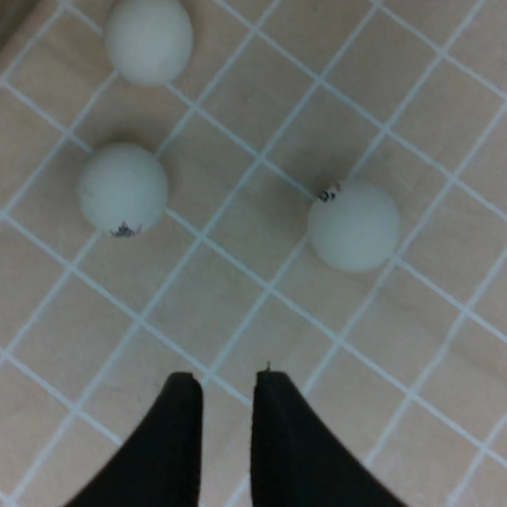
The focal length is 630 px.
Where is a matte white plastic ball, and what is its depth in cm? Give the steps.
Location: (148, 32)
Edge pixels: (104, 42), (192, 42)
Span in the image = 192 − 104 = 88 px
True span ≈ 3.8 cm
Distance from the camera = focal length × true span ÷ span in the image = 630 × 3.8 ÷ 88 = 27.2 cm
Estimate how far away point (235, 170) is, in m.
0.301
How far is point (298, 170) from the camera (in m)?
0.303
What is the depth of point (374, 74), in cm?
31.0
